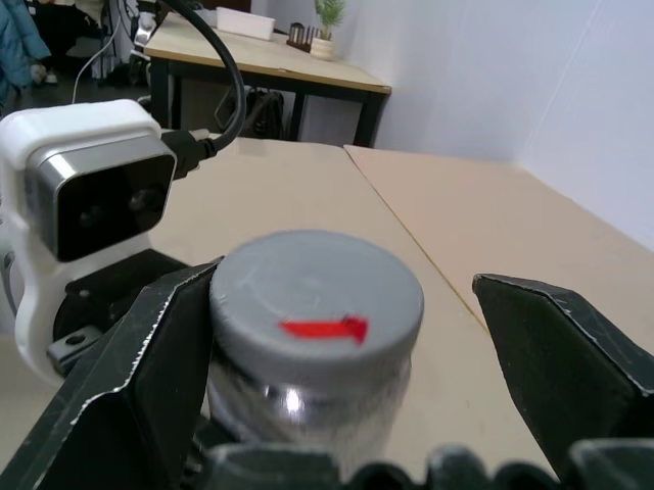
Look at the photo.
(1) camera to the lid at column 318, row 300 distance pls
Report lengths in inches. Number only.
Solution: 3.2
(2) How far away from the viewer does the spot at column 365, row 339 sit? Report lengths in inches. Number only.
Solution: 3.1
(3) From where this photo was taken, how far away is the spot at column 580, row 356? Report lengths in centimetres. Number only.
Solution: 6.6
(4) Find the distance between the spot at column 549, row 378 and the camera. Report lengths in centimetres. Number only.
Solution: 7.4
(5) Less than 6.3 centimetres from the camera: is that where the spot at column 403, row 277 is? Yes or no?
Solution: no
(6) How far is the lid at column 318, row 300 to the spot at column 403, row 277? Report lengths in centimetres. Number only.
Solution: 2.5
